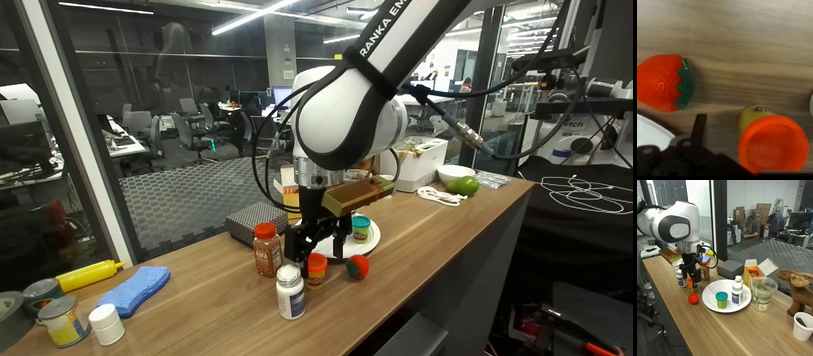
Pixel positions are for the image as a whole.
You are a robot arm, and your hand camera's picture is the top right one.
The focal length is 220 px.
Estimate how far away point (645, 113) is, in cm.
19.9
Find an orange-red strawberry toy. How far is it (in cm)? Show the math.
Location: (658, 83)
Edges: (655, 55), (668, 112)
Apparent size = √((668 - 655)² + (112 - 55)²) = 58 px
True size ≈ 4.3 cm
Distance from the camera = focal length × true size / apparent size = 220 × 4.3 / 58 = 16.3 cm
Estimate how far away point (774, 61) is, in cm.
19.8
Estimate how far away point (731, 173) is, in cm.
8.6
